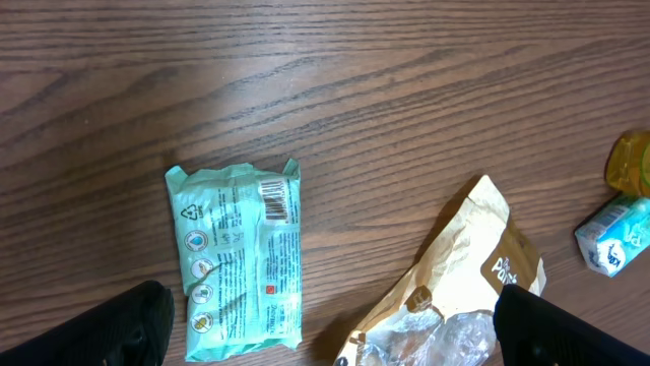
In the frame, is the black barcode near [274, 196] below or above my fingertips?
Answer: Above
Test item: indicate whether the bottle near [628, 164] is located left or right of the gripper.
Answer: Right
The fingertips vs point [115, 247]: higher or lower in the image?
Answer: Lower
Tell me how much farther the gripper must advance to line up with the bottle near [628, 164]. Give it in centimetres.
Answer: Around 21.1 cm
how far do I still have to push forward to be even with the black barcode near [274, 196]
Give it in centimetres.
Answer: Around 10.6 cm
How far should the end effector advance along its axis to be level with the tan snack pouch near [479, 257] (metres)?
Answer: Around 0.133 m
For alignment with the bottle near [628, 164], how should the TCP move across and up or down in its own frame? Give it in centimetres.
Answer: Right 28.2 cm and down 4.5 cm
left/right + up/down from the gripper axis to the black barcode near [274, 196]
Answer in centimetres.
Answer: Left 3.0 cm and down 2.3 cm
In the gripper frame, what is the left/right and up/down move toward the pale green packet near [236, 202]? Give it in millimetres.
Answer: Left 52 mm and down 23 mm
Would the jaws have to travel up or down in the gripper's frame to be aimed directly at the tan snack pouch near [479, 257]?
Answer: Down
